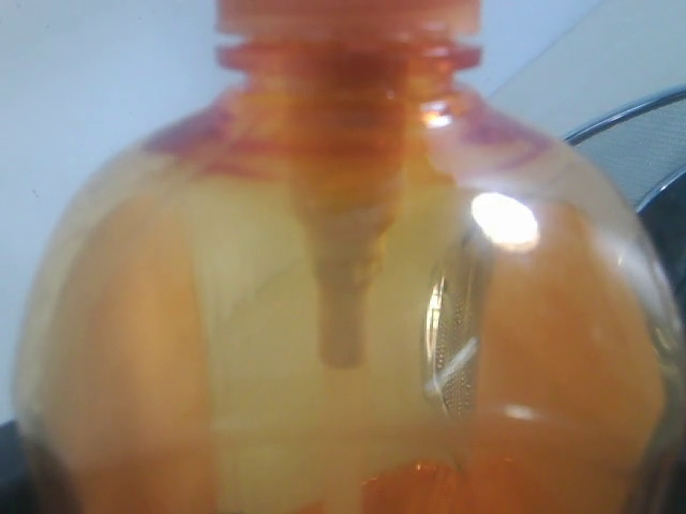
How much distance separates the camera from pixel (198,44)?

Approximately 392 mm

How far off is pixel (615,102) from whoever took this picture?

Approximately 387 mm

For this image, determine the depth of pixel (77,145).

Approximately 384 mm

